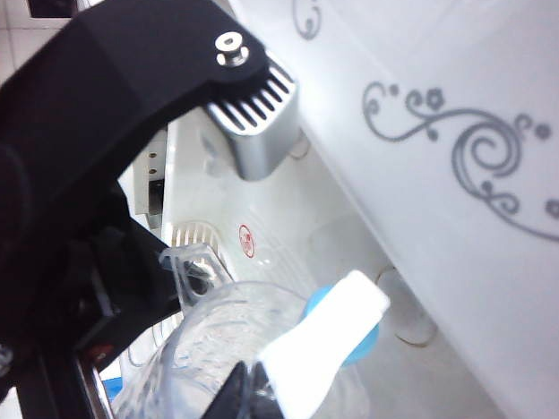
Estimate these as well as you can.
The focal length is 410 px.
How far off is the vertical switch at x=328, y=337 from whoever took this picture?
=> 10.1 cm
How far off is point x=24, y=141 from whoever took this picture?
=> 10.3 cm
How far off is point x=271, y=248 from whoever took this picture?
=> 26.9 cm
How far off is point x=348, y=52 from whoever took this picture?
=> 10.2 cm
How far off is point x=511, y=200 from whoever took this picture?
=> 7.4 cm
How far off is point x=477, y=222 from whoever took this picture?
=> 8.0 cm
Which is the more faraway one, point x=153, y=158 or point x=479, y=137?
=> point x=153, y=158
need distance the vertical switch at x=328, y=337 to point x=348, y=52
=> 7.1 cm
